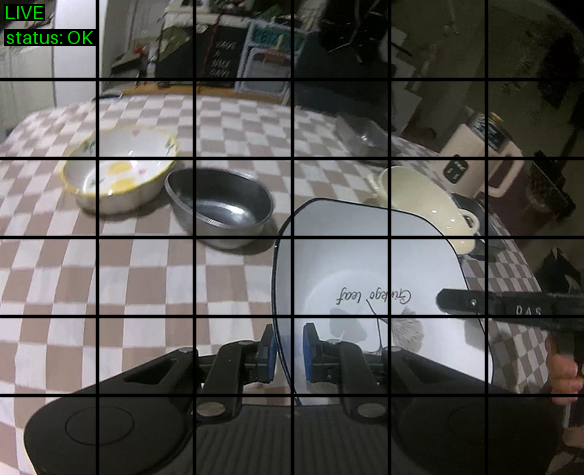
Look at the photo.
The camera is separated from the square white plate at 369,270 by 20.9 centimetres.
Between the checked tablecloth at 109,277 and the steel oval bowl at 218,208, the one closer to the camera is the checked tablecloth.
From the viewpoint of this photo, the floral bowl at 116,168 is 28.4 centimetres away.
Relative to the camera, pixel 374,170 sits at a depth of 48.2 centimetres.
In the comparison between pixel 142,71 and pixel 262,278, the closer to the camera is pixel 262,278.
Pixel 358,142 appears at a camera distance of 45.1 centimetres.
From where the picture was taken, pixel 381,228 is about 20.6 centimetres away.
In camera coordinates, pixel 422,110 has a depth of 223.6 centimetres.
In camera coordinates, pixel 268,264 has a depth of 28.2 centimetres.
